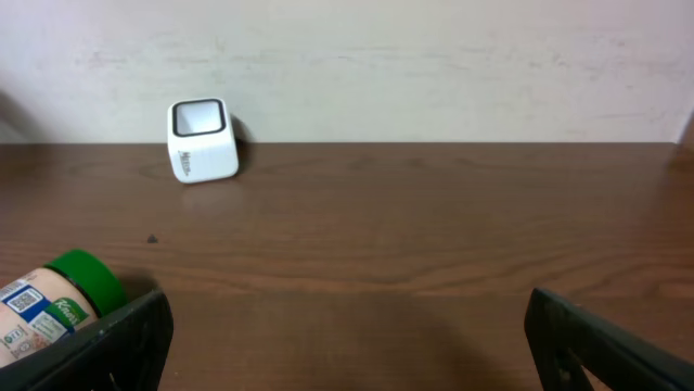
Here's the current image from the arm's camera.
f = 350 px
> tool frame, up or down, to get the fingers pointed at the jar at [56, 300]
Down
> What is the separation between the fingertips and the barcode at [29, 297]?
9.7 inches
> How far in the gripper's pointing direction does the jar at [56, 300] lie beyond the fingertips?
4.3 inches
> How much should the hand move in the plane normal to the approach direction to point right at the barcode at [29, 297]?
Left by 8.1 inches, down by 3.3 inches
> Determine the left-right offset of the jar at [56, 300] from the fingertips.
Left by 7.6 inches
